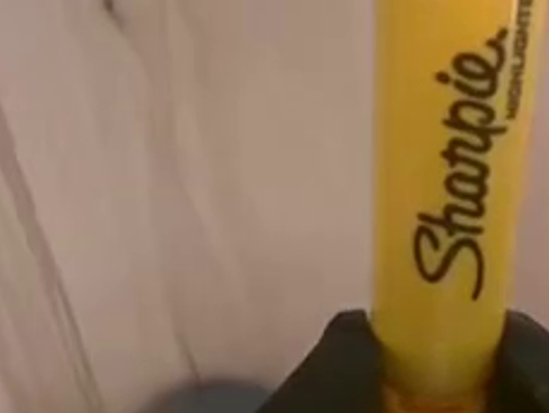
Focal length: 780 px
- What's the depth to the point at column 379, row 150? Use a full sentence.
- The z-distance from the camera to the point at column 379, row 150 is 0.081 m.
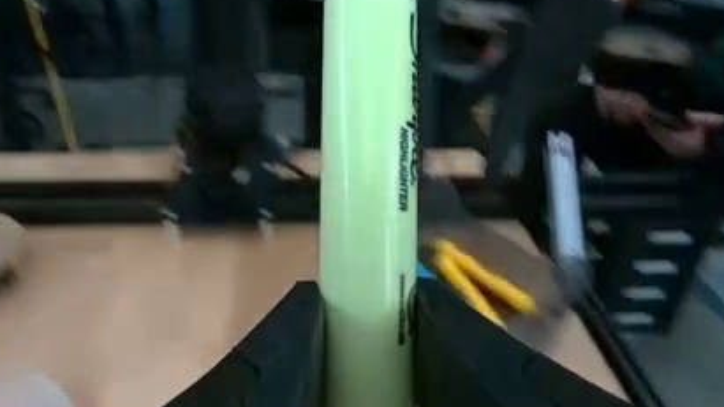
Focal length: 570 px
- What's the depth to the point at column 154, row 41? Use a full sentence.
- The z-distance from the camera to the point at column 154, row 41 is 3.413 m.
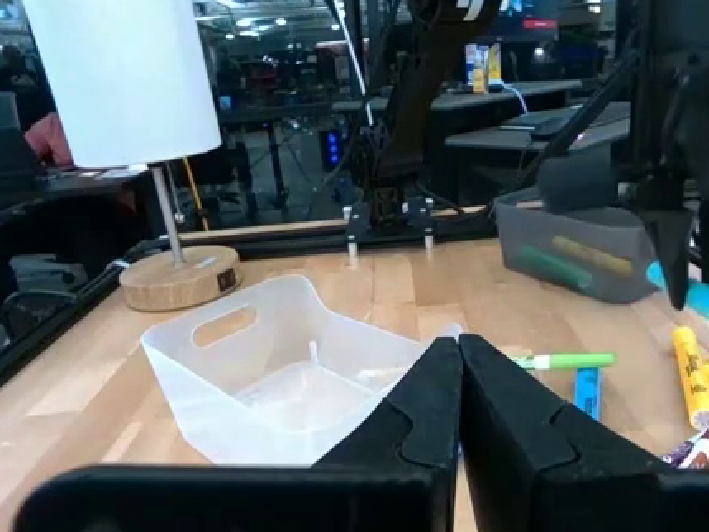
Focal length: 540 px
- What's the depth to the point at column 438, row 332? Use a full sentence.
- The z-distance from the camera to the point at column 438, row 332 is 0.513 m.
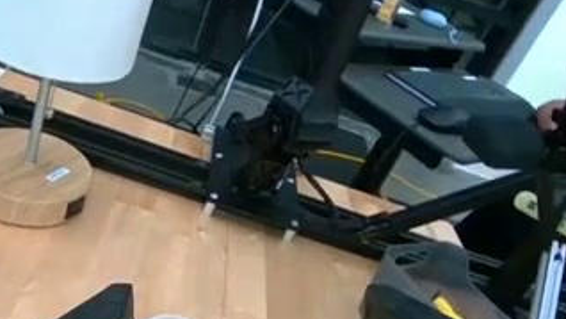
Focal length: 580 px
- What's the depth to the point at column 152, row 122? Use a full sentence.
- The z-distance from the camera to the point at column 152, row 122 is 0.842 m.
